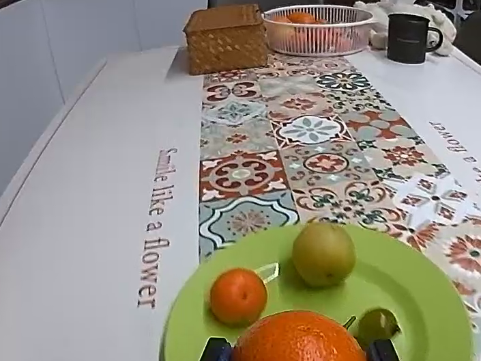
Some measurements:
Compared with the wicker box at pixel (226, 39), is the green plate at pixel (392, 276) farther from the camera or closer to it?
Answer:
closer
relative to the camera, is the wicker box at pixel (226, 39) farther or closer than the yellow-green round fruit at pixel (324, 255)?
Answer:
farther
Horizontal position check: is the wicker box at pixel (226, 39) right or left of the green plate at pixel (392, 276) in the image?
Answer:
left
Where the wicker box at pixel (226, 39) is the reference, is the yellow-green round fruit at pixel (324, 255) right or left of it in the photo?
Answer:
right
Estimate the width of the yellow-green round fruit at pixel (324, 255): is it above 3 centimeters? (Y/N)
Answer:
Y
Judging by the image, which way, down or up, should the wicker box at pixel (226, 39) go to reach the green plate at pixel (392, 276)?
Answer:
down
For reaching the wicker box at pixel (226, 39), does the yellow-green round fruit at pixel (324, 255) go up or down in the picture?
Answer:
up
